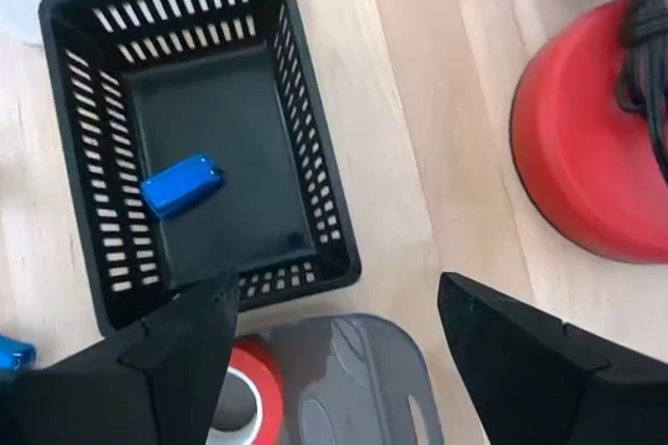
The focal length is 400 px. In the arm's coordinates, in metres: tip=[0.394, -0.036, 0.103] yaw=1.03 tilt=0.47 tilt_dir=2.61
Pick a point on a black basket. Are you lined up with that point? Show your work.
Black basket: at (282, 198)
Where the gripper would land: (330, 279)
Gap right in the image ~ -0.024 m
Gap up in the image ~ 0.043 m
Image right, in the arm's axes = (cos(yaw), sin(yaw)) = (cos(1.03), sin(1.03)) = (0.515, 0.857)
Image up, in the arm's axes = (-sin(yaw), cos(yaw)) = (-0.857, 0.515)
Move = gap right * image right + gap up * image up = -0.024 * (0.515, 0.857) + 0.043 * (-0.857, 0.515) = (-0.049, 0.002) m
Target = tip + move = (0.394, -0.036) + (-0.049, 0.002) = (0.345, -0.034) m
Distance to move = sqrt((-0.049)**2 + 0.002**2) = 0.049 m
Lined up (within 0.02 m)? 0.049 >= 0.02, so no
